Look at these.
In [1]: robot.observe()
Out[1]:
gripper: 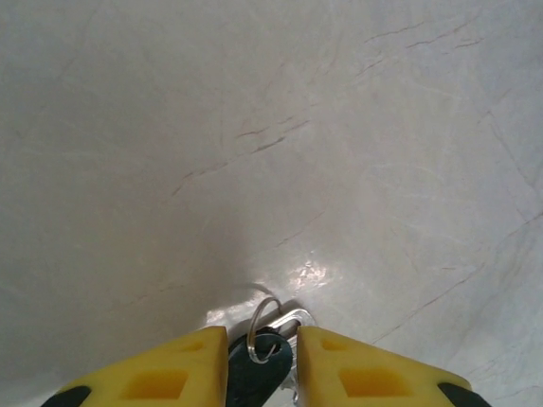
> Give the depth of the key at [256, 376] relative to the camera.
That's 10.7 cm.
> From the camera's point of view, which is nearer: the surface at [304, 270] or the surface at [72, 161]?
The surface at [72, 161] is closest.
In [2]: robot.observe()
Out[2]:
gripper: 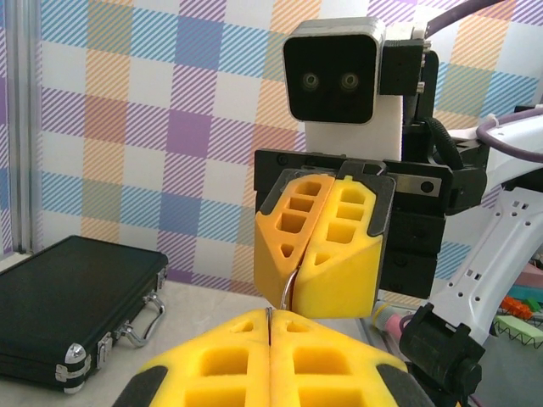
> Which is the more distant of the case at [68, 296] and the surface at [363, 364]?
the case at [68, 296]
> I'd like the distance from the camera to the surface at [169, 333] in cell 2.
The depth is 52.8 cm.
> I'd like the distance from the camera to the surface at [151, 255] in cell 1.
Looks like 8.9 cm.
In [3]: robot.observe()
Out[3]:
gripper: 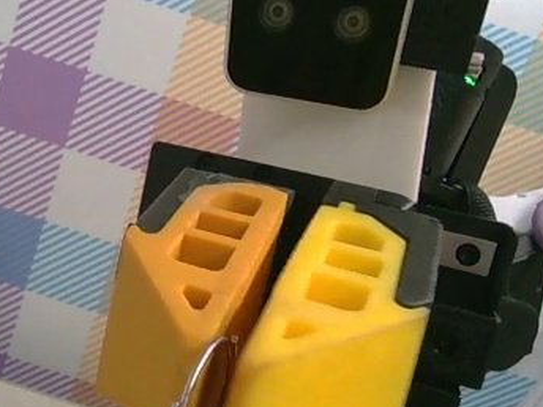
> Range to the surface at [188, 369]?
Estimated at 9.1 cm.
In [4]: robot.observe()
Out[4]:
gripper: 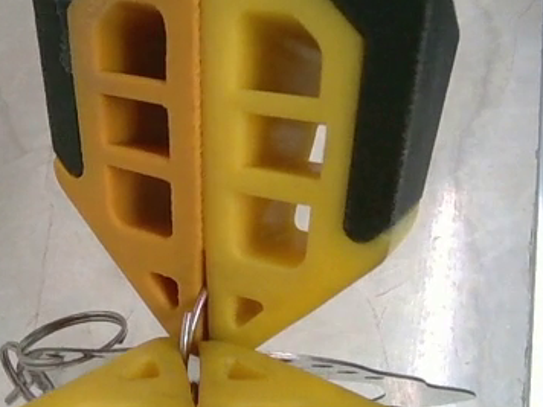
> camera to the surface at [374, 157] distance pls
Its depth is about 7.1 cm.
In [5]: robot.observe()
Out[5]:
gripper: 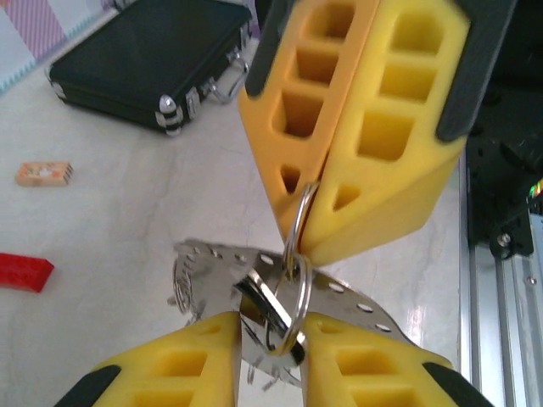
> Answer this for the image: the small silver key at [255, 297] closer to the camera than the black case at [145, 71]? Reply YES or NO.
YES
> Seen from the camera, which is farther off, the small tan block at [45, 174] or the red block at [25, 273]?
The small tan block, by depth.
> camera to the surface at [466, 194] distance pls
44.2 cm from the camera.
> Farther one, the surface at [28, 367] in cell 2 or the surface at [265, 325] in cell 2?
The surface at [28, 367] in cell 2, I'd say.
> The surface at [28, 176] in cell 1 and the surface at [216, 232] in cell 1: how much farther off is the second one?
2.1 cm farther.
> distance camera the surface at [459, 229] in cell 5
41.0 cm, roughly.
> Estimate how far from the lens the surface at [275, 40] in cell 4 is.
Roughly 7.3 cm from the viewpoint.
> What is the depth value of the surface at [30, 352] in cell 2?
I'd estimate 37.4 cm.
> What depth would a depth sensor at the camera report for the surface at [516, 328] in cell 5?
I'd say 34.2 cm.
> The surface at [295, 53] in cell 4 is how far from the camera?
The surface at [295, 53] in cell 4 sits about 7.6 cm away.
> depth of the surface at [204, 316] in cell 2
Around 59.2 cm.
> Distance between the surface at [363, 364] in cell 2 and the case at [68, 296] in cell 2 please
About 51.3 cm apart.
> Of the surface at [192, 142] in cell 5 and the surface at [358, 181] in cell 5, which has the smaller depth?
The surface at [358, 181] in cell 5 is nearer the lens.
